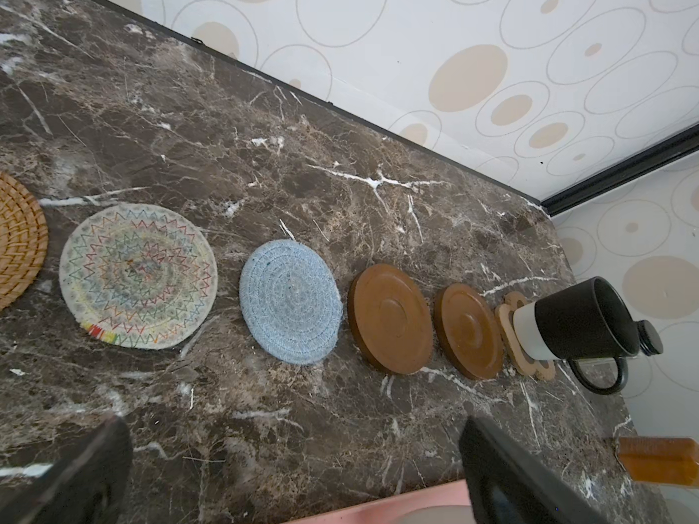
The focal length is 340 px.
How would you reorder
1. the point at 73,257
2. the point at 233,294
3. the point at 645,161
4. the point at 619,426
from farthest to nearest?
the point at 645,161
the point at 619,426
the point at 233,294
the point at 73,257

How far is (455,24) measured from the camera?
1.418ft

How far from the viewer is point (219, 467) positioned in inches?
8.81

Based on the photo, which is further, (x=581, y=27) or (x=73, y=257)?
(x=581, y=27)

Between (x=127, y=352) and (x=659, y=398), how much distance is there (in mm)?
832

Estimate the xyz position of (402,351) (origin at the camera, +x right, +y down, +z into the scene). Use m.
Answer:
(0.051, 0.084, 0.357)

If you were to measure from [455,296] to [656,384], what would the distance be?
0.483 meters

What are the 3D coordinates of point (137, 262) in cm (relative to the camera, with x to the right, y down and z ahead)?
(-15.5, 0.1, 22.4)

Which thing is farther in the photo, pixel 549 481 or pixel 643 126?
pixel 643 126

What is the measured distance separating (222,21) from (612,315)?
0.577m

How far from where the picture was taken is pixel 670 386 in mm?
667

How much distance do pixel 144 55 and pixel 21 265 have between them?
0.727 feet

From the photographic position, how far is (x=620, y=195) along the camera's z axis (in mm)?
752

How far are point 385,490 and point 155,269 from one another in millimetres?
256

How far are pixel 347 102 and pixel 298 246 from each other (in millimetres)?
275

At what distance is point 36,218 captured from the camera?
0.195 meters

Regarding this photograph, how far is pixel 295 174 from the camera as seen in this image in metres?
0.365

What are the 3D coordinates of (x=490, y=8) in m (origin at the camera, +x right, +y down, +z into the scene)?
(0.165, -0.285, 0.423)

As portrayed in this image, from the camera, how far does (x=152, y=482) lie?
0.197 metres

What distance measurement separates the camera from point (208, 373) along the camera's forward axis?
0.783 ft

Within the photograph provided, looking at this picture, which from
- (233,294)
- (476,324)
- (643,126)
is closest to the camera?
(233,294)

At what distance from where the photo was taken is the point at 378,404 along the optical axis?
32.7 centimetres

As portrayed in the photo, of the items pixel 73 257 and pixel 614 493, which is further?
pixel 614 493
